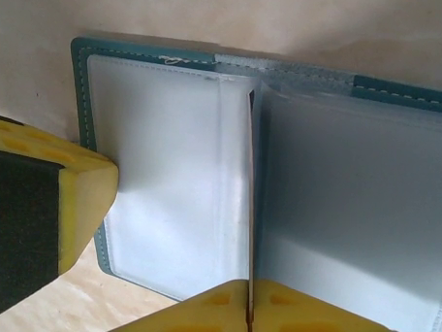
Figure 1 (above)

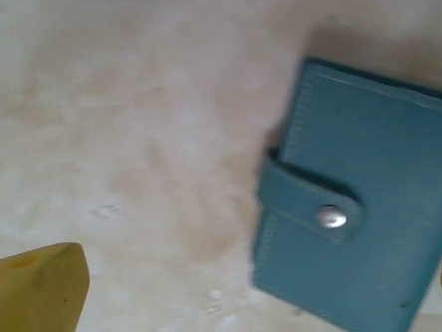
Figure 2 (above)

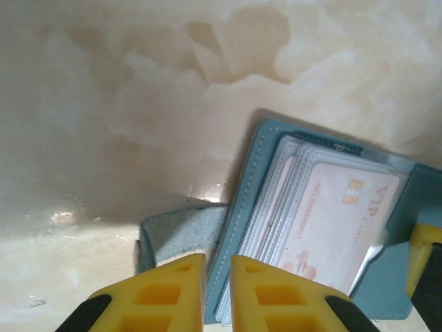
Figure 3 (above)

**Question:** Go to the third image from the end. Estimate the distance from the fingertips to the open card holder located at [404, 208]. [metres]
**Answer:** 0.052

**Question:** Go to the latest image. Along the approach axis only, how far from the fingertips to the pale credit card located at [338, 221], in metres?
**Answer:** 0.037

